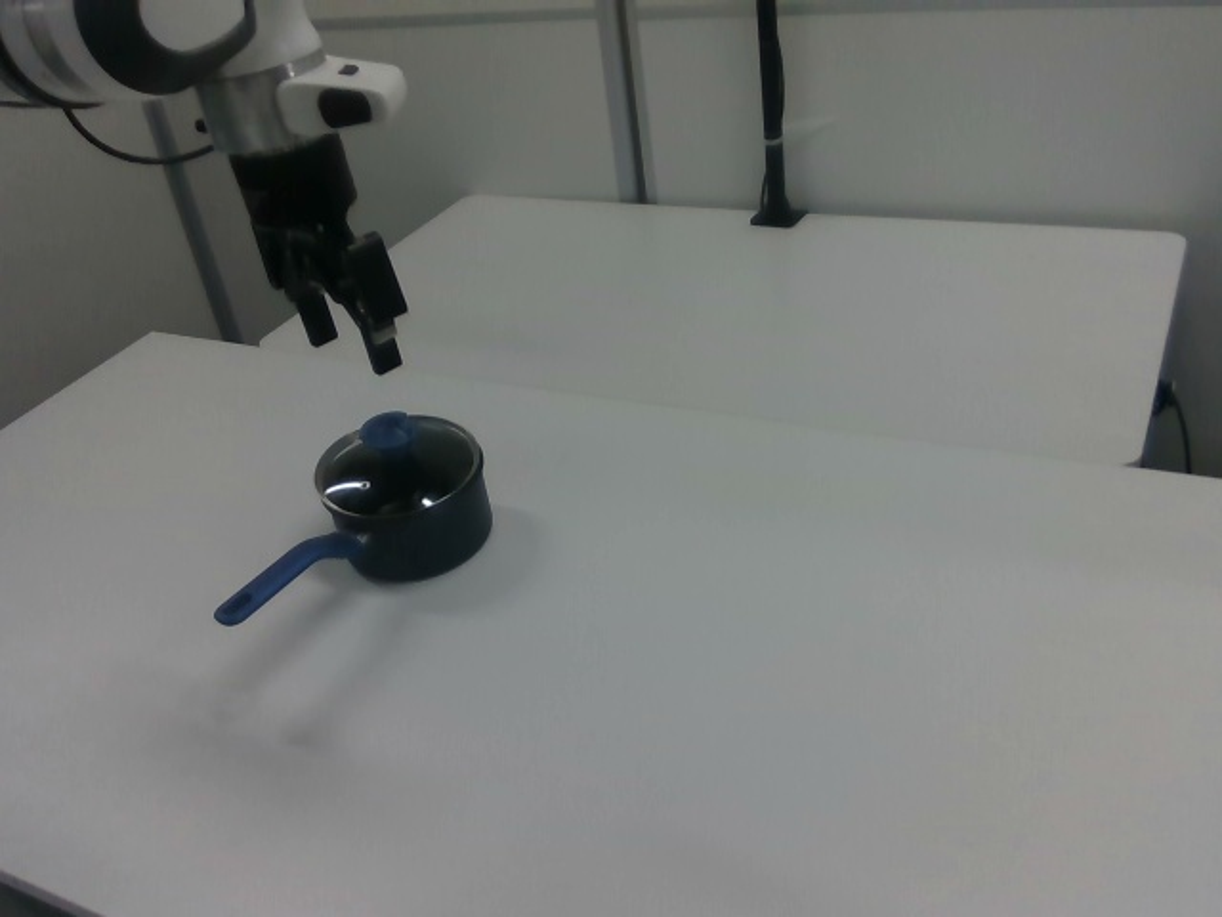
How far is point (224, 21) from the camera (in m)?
0.67
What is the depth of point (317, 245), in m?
0.80
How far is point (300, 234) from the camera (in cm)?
81.2
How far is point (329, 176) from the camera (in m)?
0.78
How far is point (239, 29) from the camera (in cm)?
68.1
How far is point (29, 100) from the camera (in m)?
0.70
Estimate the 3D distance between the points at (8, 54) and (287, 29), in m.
0.16
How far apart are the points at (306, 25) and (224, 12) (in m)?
0.09
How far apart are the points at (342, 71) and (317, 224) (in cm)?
10.1
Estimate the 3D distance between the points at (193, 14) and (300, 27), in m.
0.10
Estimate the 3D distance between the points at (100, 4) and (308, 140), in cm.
16.7
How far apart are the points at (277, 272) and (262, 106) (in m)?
0.17
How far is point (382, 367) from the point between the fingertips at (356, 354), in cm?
5.0
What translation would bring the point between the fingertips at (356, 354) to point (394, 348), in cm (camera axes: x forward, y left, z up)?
-4.5, -3.7, 0.0
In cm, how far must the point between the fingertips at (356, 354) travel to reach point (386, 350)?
5.9
